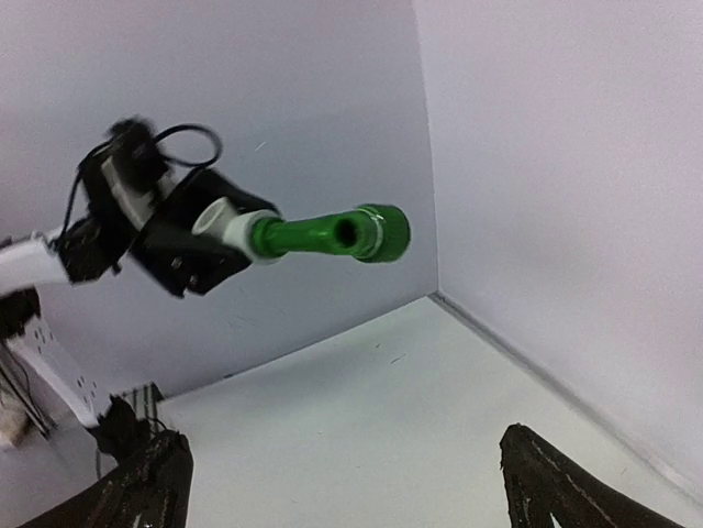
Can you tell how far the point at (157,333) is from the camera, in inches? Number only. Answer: 28.0
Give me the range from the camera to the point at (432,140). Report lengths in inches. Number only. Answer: 31.6
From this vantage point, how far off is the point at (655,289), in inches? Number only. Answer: 16.2
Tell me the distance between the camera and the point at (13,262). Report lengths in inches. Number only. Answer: 13.4
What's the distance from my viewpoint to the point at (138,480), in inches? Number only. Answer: 2.6
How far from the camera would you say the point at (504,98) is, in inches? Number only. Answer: 22.5
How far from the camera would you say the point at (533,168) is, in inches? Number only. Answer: 22.5
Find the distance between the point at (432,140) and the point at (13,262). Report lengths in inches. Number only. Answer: 31.7
